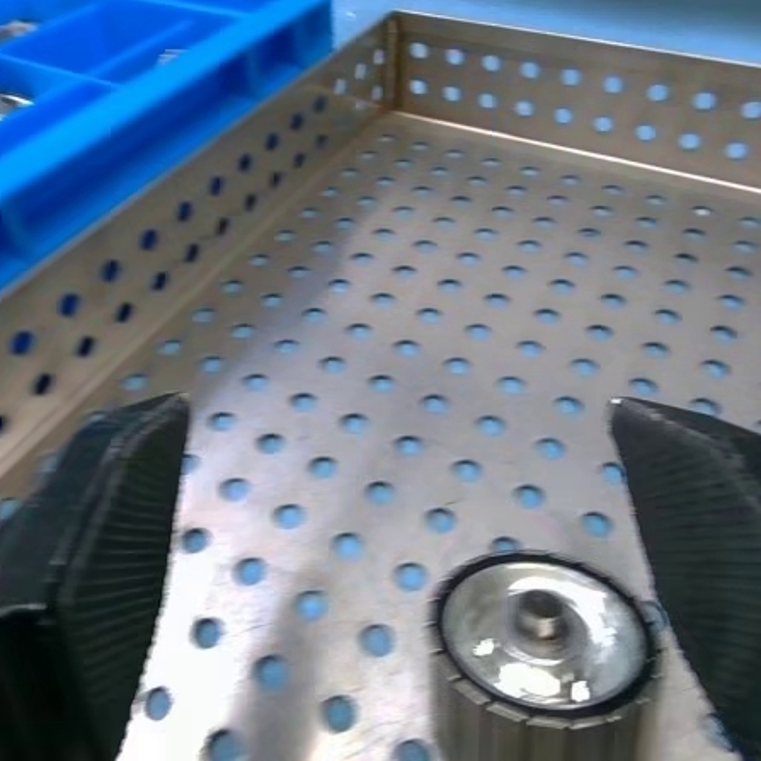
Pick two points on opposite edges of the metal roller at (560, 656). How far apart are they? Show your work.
Real span ~ 3.3 cm
Opposite edges: (434, 656), (658, 656)
Apparent span = 658 - 434 = 224 px
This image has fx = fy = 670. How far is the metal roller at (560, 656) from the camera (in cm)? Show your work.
Distance from the camera = focal length * real span / apparent span = 670 * 3.3 / 224 = 9.9 cm
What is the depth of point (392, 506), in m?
0.147
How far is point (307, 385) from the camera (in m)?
0.174
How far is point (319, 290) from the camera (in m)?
0.199
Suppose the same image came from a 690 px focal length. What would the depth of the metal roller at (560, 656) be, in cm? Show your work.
Distance from the camera = focal length * real span / apparent span = 690 * 3.3 / 224 = 10.2 cm
